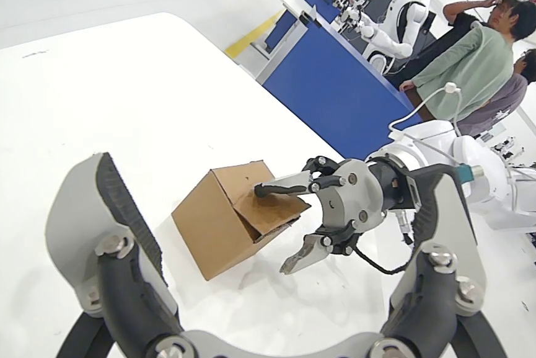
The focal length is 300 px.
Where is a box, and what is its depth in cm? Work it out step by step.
Pixel: (224, 224)
Edge pixels: (204, 176), (261, 247)
Span in the image = √((261 − 204)² + (247 − 176)²) = 91 px
True span ≈ 8.4 cm
Distance = focal length × true span / span in the image = 300 × 8.4 / 91 = 27.7 cm
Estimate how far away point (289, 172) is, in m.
0.522
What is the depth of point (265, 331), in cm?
29.9
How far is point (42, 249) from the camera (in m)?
0.216
